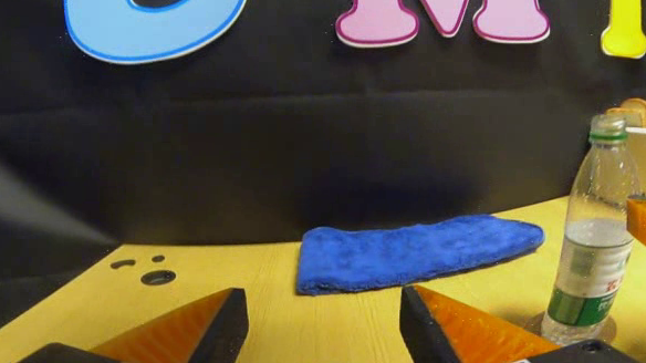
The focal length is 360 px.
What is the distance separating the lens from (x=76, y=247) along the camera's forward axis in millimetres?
593

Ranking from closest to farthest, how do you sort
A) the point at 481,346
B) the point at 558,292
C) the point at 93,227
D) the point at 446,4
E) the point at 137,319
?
the point at 481,346 → the point at 558,292 → the point at 137,319 → the point at 446,4 → the point at 93,227

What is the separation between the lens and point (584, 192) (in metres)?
0.226

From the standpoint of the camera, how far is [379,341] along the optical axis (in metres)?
0.339

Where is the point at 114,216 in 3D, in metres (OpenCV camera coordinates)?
(-0.376, 0.085, 0.572)

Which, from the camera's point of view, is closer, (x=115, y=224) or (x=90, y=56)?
(x=90, y=56)

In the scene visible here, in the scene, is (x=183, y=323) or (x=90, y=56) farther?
(x=90, y=56)

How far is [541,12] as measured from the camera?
44.5cm

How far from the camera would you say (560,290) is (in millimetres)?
241

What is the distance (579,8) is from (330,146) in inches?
20.91

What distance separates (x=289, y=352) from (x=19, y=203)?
1.953 feet

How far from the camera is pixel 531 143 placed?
559 mm

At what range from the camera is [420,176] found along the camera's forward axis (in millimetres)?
569

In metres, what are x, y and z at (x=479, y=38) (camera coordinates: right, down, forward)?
(0.242, -0.240, 0.469)

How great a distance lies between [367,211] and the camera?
597mm

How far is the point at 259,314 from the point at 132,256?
34.2 cm

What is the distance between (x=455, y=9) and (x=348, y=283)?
46.8 cm

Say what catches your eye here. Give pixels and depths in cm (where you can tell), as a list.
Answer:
- wooden table [345,329]: 37.4 cm
- water bottle [592,244]
- blue cloth [417,252]: 51.5 cm
